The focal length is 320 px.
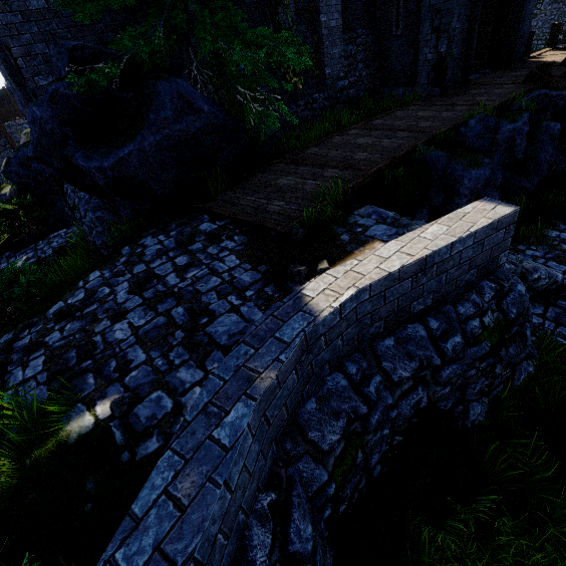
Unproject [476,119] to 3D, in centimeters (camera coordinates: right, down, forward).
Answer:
(467, -394, 769)

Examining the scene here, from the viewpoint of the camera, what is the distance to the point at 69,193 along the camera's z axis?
28.1ft

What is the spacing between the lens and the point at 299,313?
2812 millimetres

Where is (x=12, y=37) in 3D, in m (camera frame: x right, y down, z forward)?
(-5.80, -5.27, 7.04)

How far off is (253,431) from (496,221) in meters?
3.29

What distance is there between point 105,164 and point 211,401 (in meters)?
5.02

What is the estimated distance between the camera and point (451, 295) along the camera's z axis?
12.3 ft

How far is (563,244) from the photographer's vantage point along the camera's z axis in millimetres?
6919

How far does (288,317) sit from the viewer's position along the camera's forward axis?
2.80 m

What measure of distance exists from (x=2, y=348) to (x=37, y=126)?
3598 millimetres

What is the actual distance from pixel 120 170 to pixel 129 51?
1.92 meters

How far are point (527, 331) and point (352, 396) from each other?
2.62 metres

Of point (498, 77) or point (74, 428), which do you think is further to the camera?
point (498, 77)

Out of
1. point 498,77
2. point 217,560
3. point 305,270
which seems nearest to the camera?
point 217,560

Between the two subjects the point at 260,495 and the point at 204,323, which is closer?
the point at 260,495

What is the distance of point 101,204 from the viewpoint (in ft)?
22.5

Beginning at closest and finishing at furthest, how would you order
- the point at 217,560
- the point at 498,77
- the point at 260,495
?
the point at 217,560 → the point at 260,495 → the point at 498,77

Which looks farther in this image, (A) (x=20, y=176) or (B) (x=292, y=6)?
(A) (x=20, y=176)

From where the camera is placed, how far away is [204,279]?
4.68 meters

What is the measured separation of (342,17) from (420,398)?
13359 millimetres

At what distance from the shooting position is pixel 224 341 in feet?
11.8

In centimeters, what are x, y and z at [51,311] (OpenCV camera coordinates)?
(-363, 45, 512)

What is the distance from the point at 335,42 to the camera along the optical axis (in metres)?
11.5
